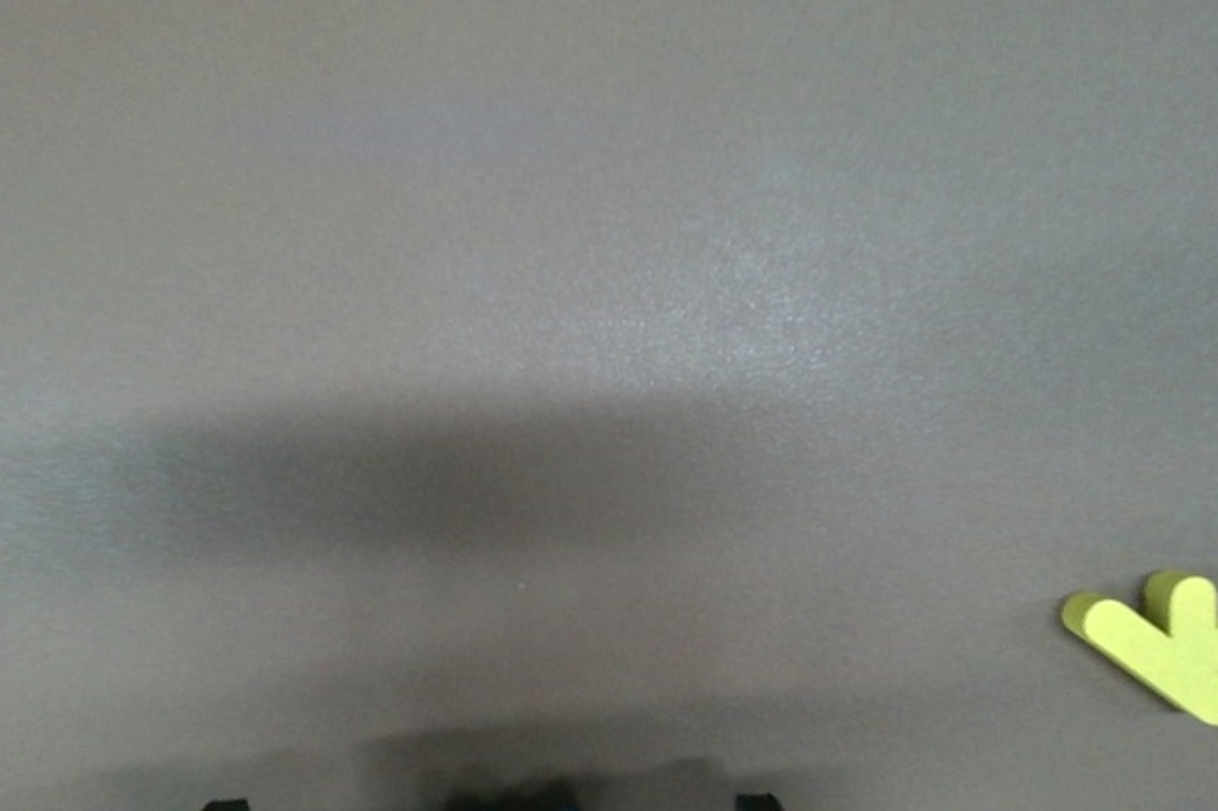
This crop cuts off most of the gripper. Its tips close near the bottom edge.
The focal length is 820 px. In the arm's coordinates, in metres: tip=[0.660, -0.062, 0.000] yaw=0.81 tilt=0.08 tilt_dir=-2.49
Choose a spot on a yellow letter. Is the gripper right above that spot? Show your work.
Yellow letter: at (1157, 638)
Spot straight below the gripper: (496, 804)
Gap right in the image ≈ 0.123 m
Gap up in the image ≈ 0.037 m
Image right, in the arm's axes = (cos(yaw), sin(yaw)) = (cos(0.81), sin(0.81)) = (0.689, 0.724)
Image up, in the arm's axes = (-sin(yaw), cos(yaw)) = (-0.724, 0.689)
Move = gap right × image right + gap up × image up = 0.123 × (0.689, 0.724) + 0.037 × (-0.724, 0.689) = (0.058, 0.115) m
Target = tip + move = (0.660, -0.062) + (0.058, 0.115) = (0.718, 0.053) m
Length of the move = √(0.058² + 0.115²) = 0.129 m
Lined up (within 0.02 m)? 0.129 ≥ 0.02, so no
